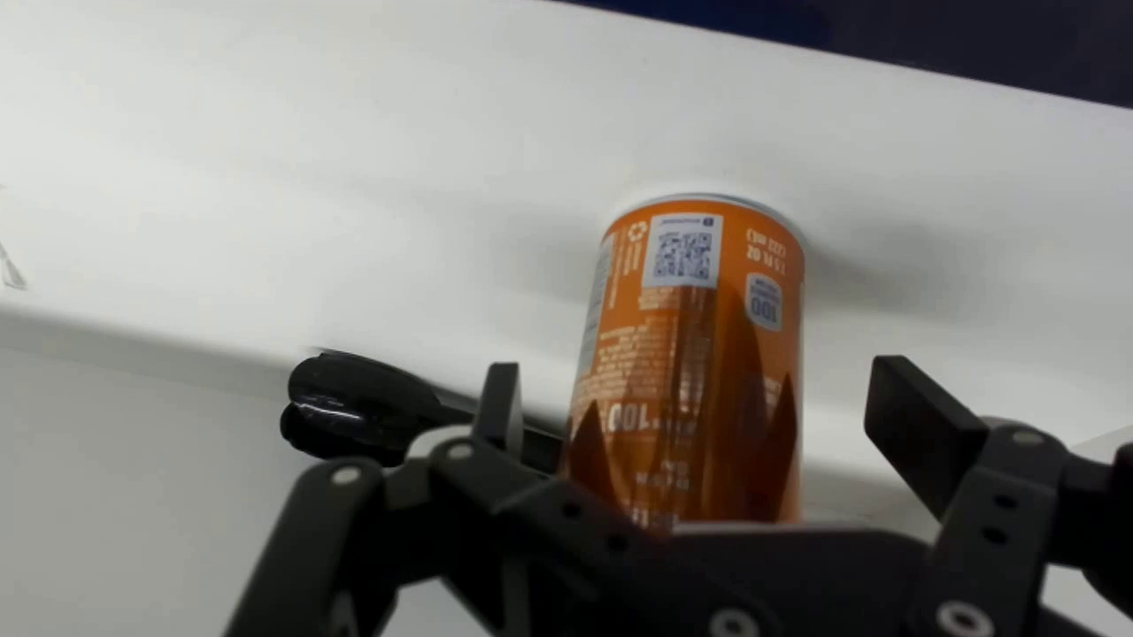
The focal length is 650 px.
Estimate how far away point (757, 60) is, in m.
0.128
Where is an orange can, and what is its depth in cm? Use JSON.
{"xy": [685, 353], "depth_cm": 14.7}
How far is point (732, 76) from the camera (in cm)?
13.3
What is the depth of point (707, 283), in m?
0.153
